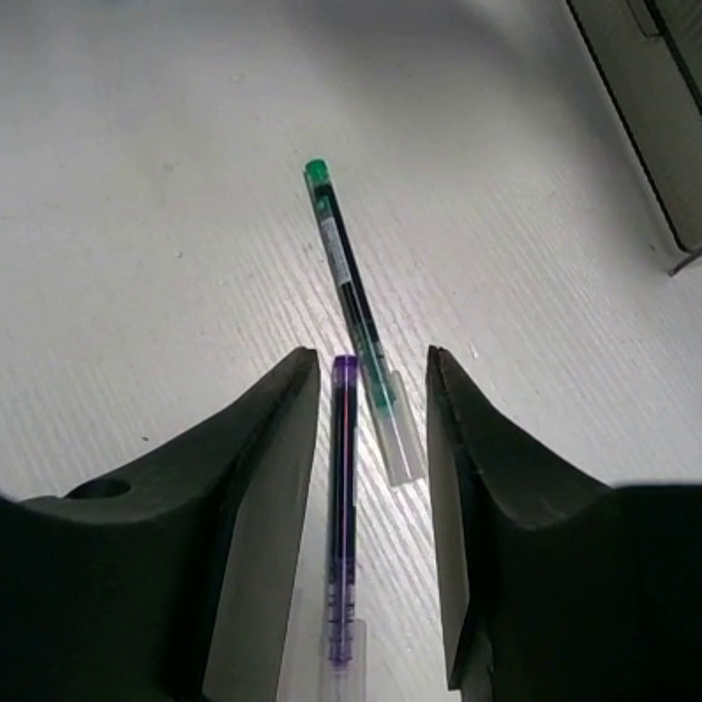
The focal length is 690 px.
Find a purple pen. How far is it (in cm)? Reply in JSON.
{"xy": [343, 429], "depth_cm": 27.0}
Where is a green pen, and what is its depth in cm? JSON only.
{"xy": [390, 411], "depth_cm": 27.6}
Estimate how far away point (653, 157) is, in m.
0.326
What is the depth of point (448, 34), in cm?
34.5
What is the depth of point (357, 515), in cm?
26.3
